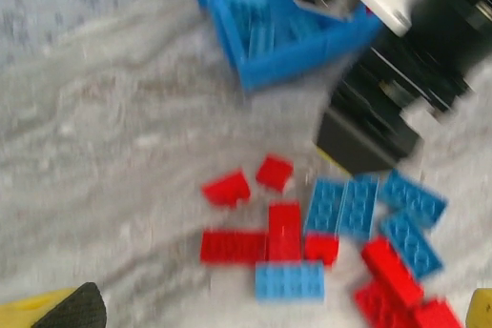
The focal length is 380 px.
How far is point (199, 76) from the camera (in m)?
0.501
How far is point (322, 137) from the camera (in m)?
0.240
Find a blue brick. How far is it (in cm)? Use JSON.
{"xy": [399, 227], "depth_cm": 36.4}
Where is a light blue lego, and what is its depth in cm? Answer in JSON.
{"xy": [402, 195], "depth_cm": 37.9}
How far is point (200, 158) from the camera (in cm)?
44.0
